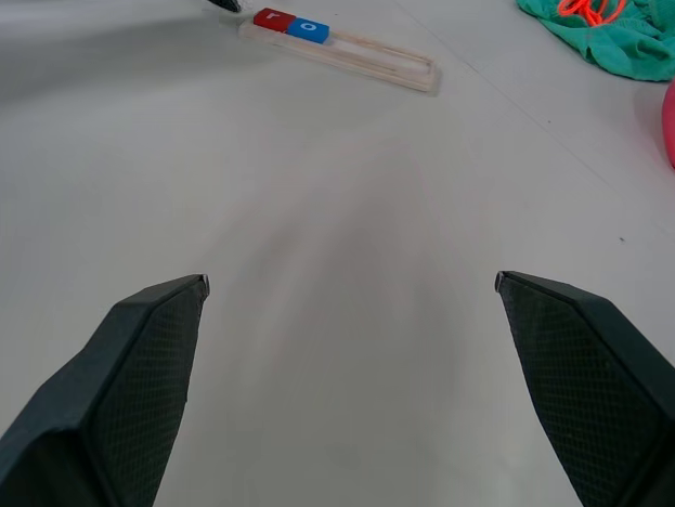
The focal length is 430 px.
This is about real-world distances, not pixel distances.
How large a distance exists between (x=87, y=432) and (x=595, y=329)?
0.075 metres

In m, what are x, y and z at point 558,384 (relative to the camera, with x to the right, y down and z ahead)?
(0.040, 0.024, 0.077)

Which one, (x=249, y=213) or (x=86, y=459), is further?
(x=249, y=213)

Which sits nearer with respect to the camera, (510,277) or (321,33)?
(510,277)

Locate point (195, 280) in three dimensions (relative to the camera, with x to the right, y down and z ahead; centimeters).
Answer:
(-3.2, 0.6, 9.7)

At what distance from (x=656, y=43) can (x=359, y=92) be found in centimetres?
37.3

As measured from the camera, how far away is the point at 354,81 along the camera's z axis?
349 millimetres

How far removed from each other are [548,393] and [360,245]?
0.149 m

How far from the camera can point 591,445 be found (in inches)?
2.68

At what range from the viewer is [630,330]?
0.068 m

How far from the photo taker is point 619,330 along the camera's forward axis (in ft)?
0.221

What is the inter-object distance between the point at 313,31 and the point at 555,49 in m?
0.286

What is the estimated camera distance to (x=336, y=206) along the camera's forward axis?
244mm

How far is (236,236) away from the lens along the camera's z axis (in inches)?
8.37

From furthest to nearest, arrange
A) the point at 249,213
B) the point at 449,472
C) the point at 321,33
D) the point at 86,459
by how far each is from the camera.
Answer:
the point at 321,33
the point at 249,213
the point at 449,472
the point at 86,459

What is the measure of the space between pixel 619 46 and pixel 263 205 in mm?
475

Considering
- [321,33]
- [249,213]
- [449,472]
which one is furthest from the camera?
[321,33]

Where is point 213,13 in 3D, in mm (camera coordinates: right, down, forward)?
(-112, -218, 384)

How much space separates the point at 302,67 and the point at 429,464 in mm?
308

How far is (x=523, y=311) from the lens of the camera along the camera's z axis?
0.299ft

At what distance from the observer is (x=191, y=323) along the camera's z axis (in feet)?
0.302

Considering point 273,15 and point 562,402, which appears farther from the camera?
point 273,15

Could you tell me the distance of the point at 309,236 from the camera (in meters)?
0.221
